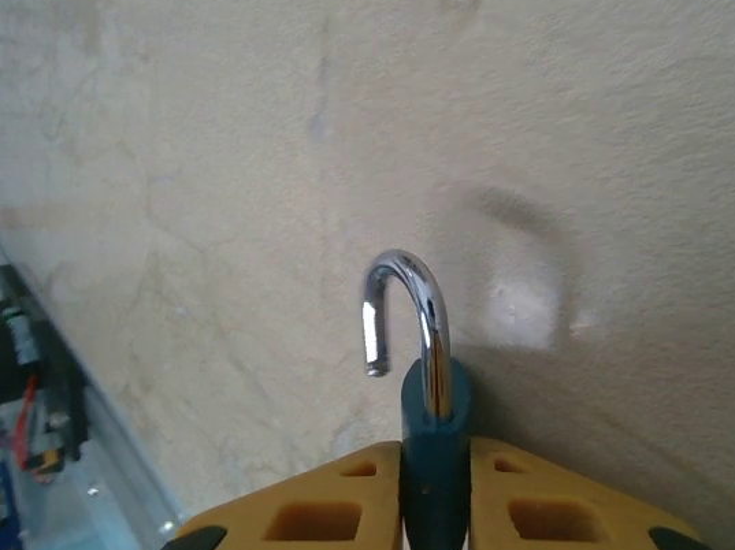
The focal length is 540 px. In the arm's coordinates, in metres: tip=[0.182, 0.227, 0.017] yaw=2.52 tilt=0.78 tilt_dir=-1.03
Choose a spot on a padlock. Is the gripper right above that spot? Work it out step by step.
Padlock: at (434, 426)
Going straight down, the gripper lands at: (475, 444)
Gap right in the image ~ 0.006 m (measured in the arm's xy plane; from this camera angle, the point appears left of the landing spot)
Gap up in the image ~ 0.013 m
Image right, in the arm's axes = (cos(yaw), sin(yaw)) = (cos(2.52), sin(2.52)) = (-0.813, 0.582)
Image up, in the arm's axes = (-sin(yaw), cos(yaw)) = (-0.582, -0.813)
Move = gap right * image right + gap up * image up = 0.006 * (-0.813, 0.582) + 0.013 * (-0.582, -0.813) = (-0.012, -0.007) m
Target = tip + move = (0.182, 0.227) + (-0.012, -0.007) = (0.170, 0.220) m
Distance to move = sqrt((-0.012)**2 + (-0.007)**2) = 0.014 m
Lined up (within 0.02 m)? 0.014 < 0.02, so yes
